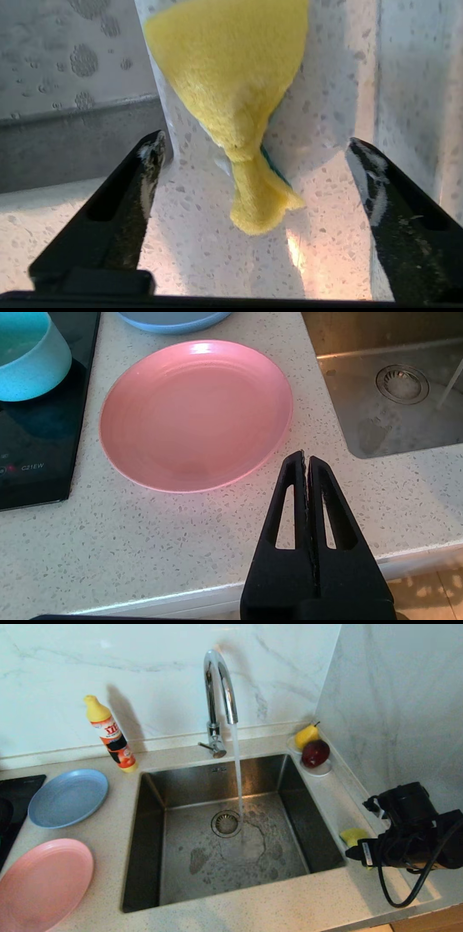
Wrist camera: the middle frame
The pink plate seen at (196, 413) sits 13.5 inches from the camera.
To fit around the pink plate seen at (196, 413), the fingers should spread 8.0 inches.
